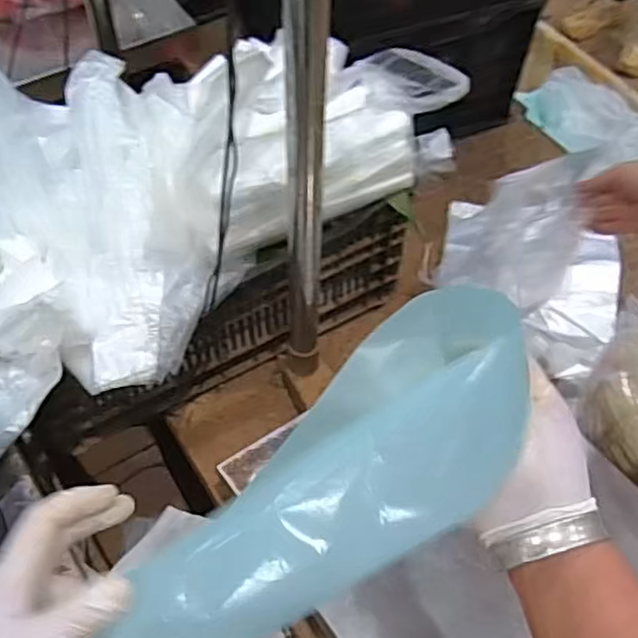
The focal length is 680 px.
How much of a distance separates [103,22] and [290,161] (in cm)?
62.0

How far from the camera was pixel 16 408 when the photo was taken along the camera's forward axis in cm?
72.6

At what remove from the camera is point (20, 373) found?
29.58 inches

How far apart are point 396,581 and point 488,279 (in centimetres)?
46.5

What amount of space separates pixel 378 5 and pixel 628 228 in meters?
0.499

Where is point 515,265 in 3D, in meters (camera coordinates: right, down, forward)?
(0.263, -0.065, 0.952)

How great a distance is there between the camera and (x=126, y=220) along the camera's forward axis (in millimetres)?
755

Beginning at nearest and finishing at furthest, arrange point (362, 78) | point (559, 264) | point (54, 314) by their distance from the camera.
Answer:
point (54, 314) → point (362, 78) → point (559, 264)

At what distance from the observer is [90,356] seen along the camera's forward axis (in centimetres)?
70.7

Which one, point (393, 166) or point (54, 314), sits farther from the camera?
point (393, 166)

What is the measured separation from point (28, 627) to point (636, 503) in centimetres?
72.1

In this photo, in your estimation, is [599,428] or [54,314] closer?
[54,314]

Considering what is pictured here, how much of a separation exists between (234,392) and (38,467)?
43.1cm

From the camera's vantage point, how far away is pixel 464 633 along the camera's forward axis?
26.89 inches

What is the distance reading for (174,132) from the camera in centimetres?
90.2

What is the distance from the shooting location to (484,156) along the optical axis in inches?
52.97

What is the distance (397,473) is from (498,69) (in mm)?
1117

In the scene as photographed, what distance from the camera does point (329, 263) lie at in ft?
3.193

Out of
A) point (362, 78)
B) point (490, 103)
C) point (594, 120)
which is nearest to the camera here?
point (362, 78)

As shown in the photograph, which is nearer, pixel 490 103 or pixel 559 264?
pixel 559 264

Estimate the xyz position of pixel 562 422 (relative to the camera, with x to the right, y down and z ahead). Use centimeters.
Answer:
(13.8, 6.1, 38.9)

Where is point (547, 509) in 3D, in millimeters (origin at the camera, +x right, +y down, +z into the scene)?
(121, 103, 358)

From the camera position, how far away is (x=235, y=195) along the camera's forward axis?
0.813m
